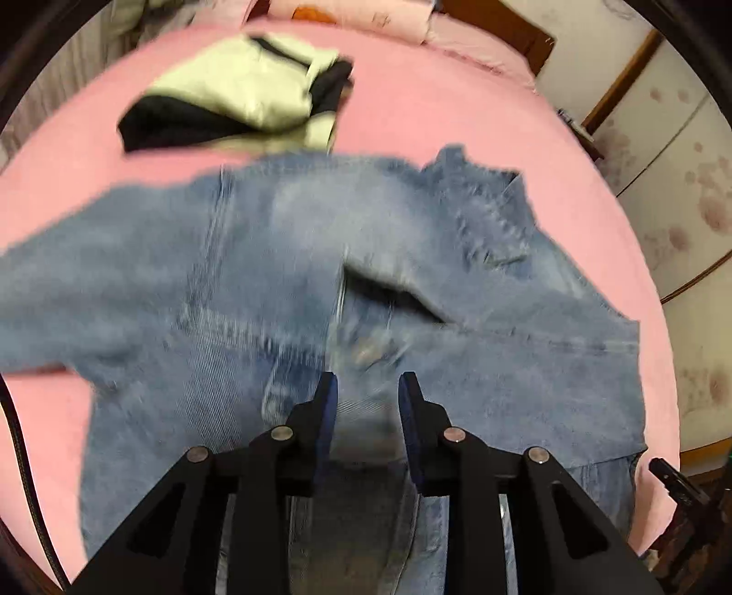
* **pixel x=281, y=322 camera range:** 17 cm
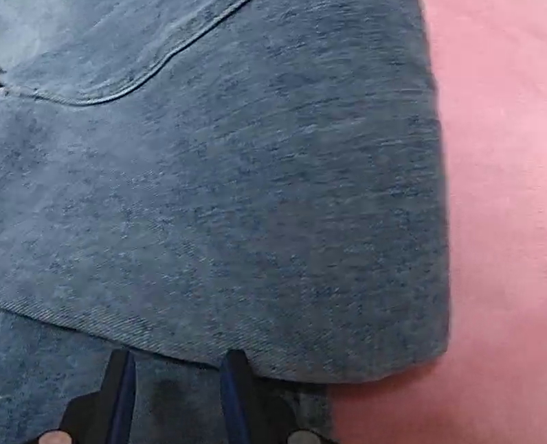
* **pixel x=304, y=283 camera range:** 13 cm
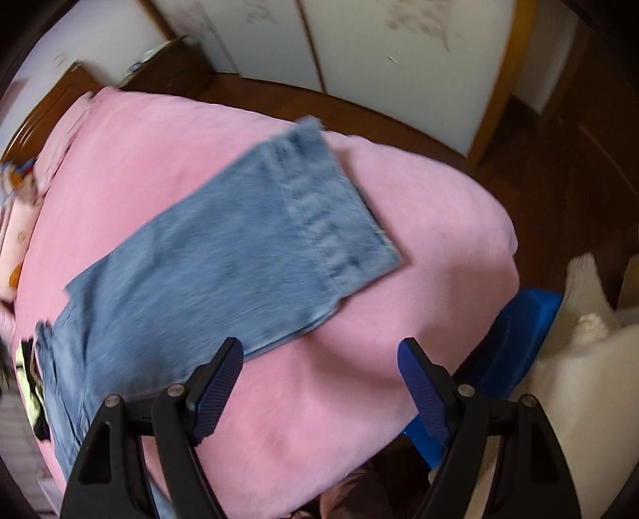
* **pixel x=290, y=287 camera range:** 16 cm
